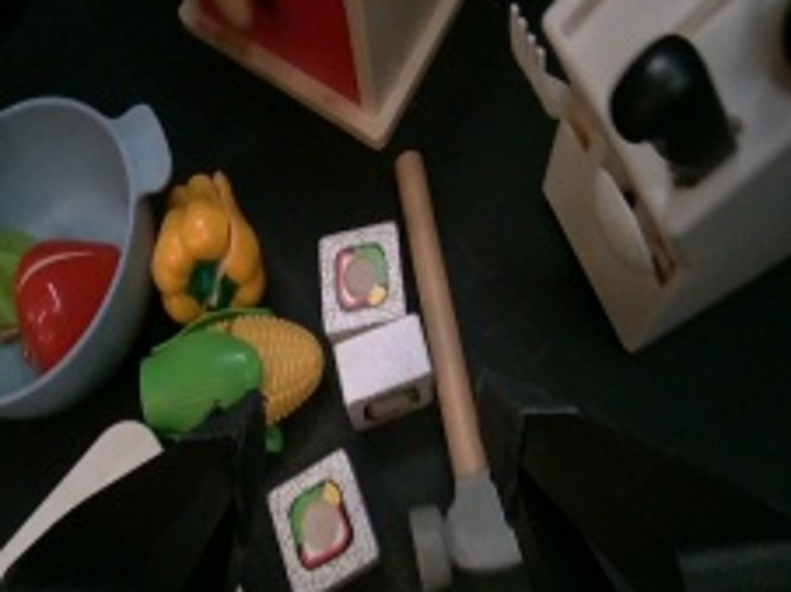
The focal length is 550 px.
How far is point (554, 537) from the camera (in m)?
0.117
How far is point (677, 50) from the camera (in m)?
0.110
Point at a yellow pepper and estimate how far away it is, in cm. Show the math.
Location: (208, 257)
Edge pixels: (151, 261), (252, 232)
Apparent size = sqrt((252 - 151)^2 + (261 - 232)^2) = 105 px
Actual size ≈ 4.7 cm
Depth = focal length * actual size / apparent size = 550 * 4.7 / 105 = 24.6 cm
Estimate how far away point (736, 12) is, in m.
0.147
